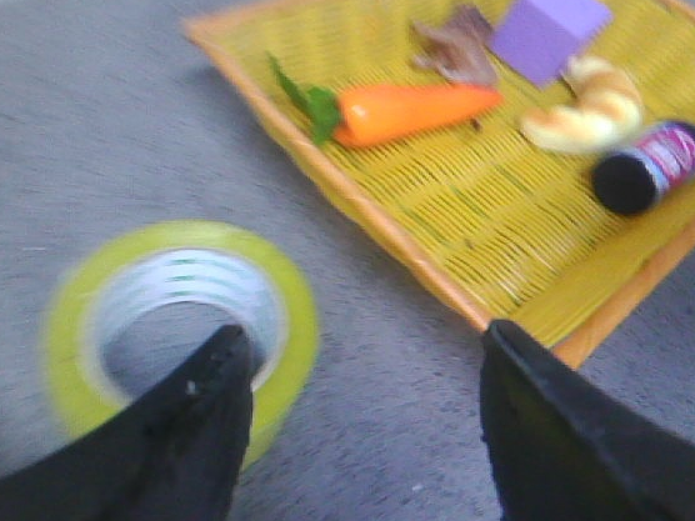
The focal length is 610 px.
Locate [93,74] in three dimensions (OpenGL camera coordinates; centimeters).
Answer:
(-16.4, 12.0, -39.8)

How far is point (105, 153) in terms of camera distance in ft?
1.199

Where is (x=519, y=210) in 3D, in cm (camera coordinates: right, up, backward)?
(11.5, 3.3, -40.8)

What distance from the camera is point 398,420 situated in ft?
1.040

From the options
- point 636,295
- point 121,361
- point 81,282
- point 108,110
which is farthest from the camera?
point 108,110

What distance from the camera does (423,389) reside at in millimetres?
330

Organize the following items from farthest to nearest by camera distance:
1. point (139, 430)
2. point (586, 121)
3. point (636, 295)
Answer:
1. point (586, 121)
2. point (636, 295)
3. point (139, 430)

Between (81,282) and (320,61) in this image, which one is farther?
(320,61)

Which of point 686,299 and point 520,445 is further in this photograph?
point 686,299

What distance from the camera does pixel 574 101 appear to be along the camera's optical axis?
1.622ft

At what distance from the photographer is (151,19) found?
44.2 cm

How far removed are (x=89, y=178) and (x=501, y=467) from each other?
31.2cm

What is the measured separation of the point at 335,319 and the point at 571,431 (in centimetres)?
26.5

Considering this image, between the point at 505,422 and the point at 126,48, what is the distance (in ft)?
1.316

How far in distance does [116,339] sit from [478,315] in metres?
0.173

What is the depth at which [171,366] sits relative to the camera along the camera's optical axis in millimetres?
304

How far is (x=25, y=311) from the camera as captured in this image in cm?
30.2

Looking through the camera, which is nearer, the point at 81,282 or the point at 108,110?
the point at 81,282

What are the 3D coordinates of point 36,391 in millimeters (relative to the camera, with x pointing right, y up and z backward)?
(-137, -57, -284)

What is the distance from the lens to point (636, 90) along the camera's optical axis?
50.8 cm

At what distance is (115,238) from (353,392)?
0.494 ft

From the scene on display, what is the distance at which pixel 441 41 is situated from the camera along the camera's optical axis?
0.457 metres
